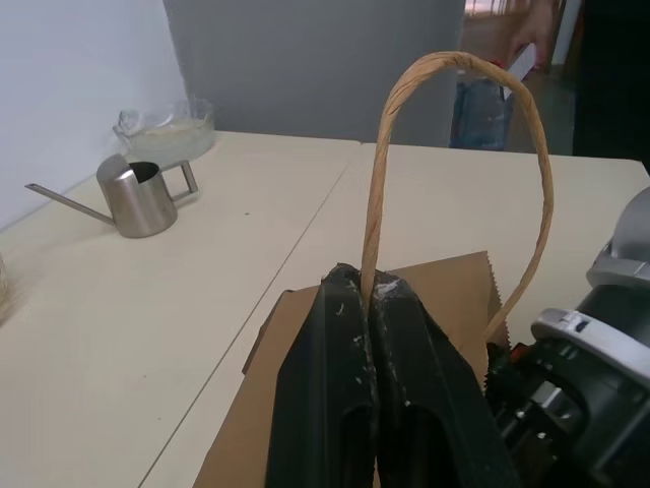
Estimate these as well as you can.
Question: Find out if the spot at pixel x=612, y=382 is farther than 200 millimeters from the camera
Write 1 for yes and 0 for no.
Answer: 0

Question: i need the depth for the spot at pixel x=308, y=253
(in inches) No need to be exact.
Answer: The depth is 18 inches.

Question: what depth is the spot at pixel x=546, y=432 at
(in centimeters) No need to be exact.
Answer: 14 centimeters.

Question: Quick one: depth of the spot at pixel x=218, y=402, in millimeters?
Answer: The camera is 306 millimeters from the spot at pixel x=218, y=402.

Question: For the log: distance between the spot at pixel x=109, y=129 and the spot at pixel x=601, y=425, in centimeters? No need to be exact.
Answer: Roughly 78 centimeters.

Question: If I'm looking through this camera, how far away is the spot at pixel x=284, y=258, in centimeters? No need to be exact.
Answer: I'd say 45 centimeters.

